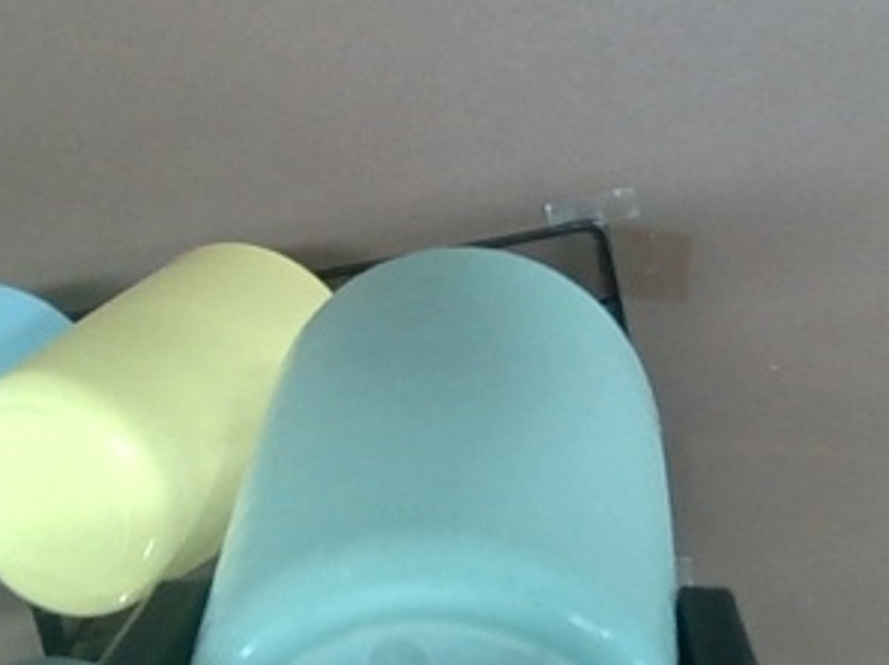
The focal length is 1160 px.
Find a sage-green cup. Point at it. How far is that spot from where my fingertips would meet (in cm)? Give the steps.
Where the fingertips would meet: pixel (452, 642), depth ≈ 16.4 cm
Sage-green cup: pixel (432, 576), depth ≈ 12.2 cm
Ahead = object depth - fingertip depth = 12.2 - 16.4 = -4.2 cm
Right of the fingertips ≈ 0.1 cm
Down from the fingertips ≈ -2.2 cm
Total distance = √(ahead² + right² + down²) = √((-4.2)² + 0.1² + (-2.2)²) = 4.7 cm
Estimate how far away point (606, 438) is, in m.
0.16
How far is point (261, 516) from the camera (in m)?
0.14
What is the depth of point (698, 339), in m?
0.39
